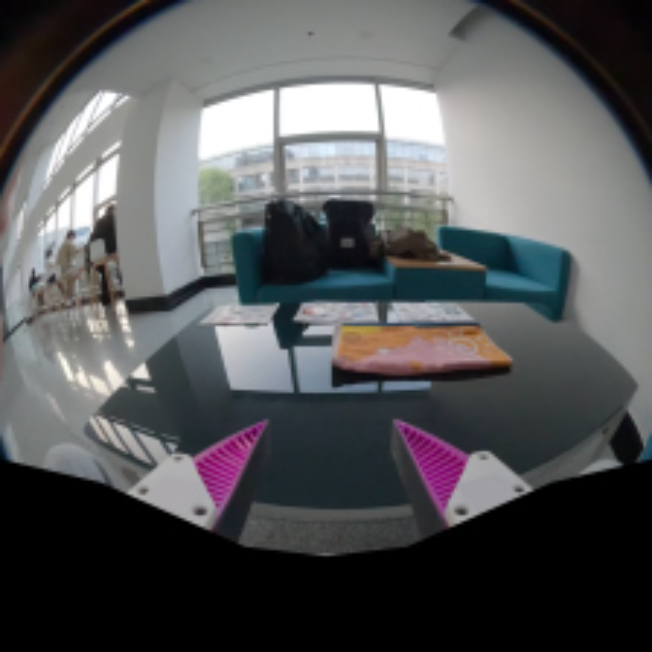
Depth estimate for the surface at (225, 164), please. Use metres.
The depth is 2.75 m.

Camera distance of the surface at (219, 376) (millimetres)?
Roughly 416 mm from the viewpoint.

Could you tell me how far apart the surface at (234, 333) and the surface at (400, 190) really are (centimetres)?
I'd say 295 cm.

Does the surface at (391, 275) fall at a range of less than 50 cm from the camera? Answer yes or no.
no

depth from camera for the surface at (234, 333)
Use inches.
23 in.

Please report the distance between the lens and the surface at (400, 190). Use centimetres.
Its depth is about 274 cm.

